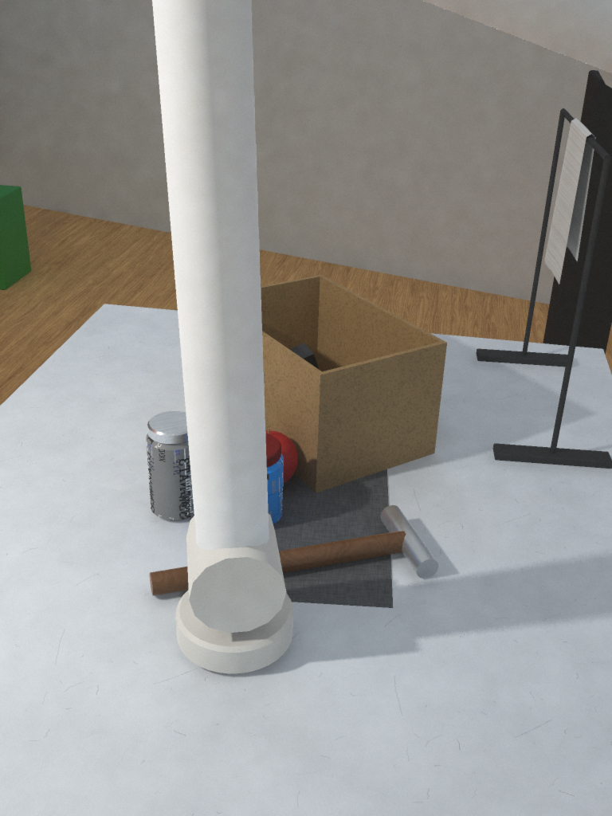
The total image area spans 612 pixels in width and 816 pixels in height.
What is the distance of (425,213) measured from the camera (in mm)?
3724

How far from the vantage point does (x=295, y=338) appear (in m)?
1.40

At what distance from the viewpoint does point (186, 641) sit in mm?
860

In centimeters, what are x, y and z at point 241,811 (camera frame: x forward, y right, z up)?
(72.3, -5.3, -33.1)

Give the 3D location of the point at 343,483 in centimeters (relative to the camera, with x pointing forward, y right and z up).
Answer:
(116.2, 5.0, -9.9)

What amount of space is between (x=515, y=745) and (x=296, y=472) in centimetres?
48.2

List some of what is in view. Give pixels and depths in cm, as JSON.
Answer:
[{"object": "jar", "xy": [170, 466], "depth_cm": 103.5}]

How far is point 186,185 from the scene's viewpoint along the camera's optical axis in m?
0.66

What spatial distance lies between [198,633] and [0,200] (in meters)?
3.03

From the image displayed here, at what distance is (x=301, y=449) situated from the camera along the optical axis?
45.09 inches

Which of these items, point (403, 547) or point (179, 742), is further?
point (403, 547)

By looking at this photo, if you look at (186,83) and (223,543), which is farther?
(223,543)

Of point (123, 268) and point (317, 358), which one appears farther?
point (123, 268)

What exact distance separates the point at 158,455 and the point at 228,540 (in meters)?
0.25

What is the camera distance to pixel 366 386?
3.646ft

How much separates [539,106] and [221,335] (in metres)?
3.00

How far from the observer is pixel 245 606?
0.83 metres

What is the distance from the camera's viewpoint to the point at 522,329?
133.65 inches
